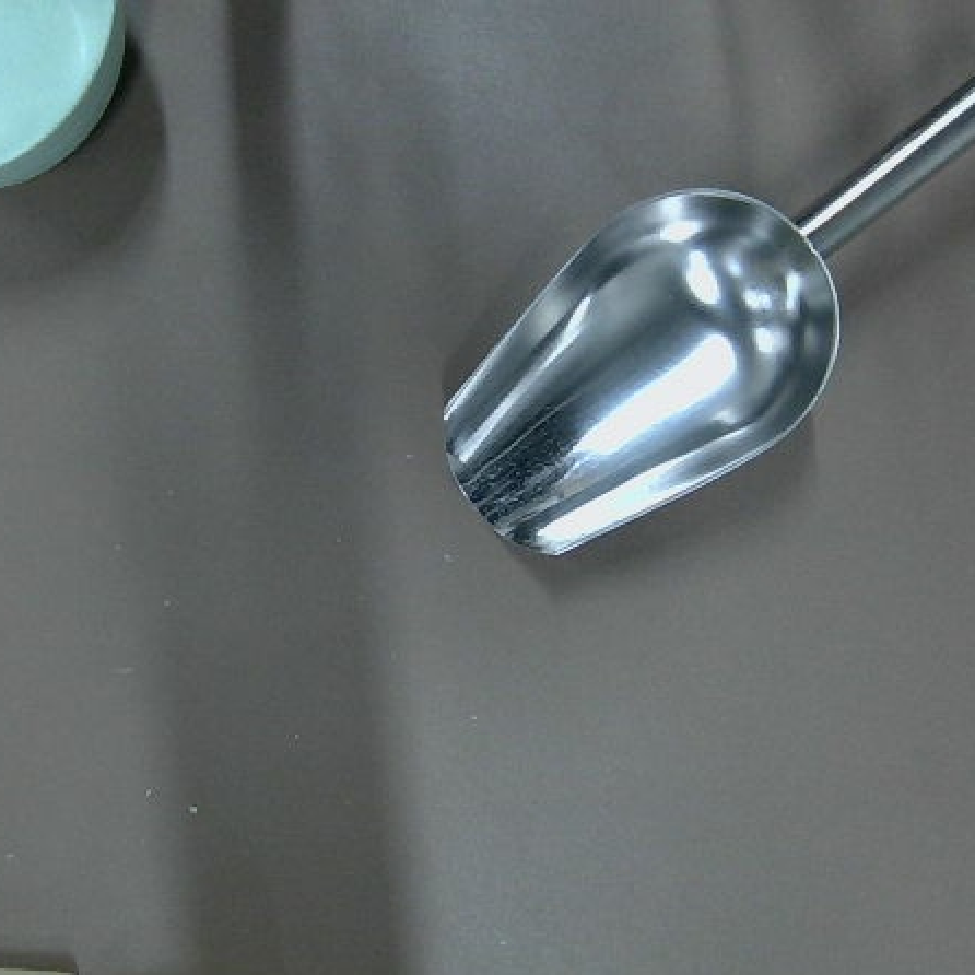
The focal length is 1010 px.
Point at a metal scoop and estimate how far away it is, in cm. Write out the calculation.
Location: (678, 348)
Opposite edges: (673, 193), (834, 354)
Size in the image = √((834 - 673)² + (354 - 193)²) = 228 px
Physical size ≈ 8.1 cm
Distance from the camera = focal length × physical size / size in the image = 1010 × 8.1 / 228 = 35.9 cm
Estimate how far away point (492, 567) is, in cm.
40.2
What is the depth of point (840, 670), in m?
0.388
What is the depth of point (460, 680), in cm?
40.1
